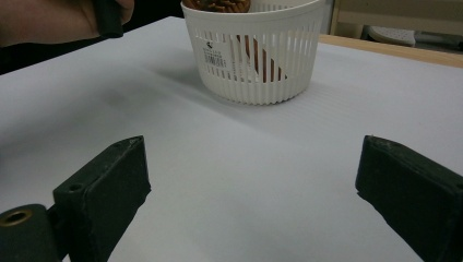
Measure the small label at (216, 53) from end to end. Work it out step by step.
Physical size ≈ 2.6 cm
Opposite edges: (216, 43), (216, 67)
Size in pixels = 67 − 43 = 24 px
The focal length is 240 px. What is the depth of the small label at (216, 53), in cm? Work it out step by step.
Depth = focal length × physical size ÷ size in pixels = 240 × 2.6 ÷ 24 = 26.0 cm
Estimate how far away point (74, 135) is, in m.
0.265
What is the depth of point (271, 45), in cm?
22.5
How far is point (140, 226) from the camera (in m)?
0.173
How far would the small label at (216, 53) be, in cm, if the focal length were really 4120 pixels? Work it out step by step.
Depth = focal length × physical size ÷ size in pixels = 4120 × 2.6 ÷ 24 = 446.3 cm
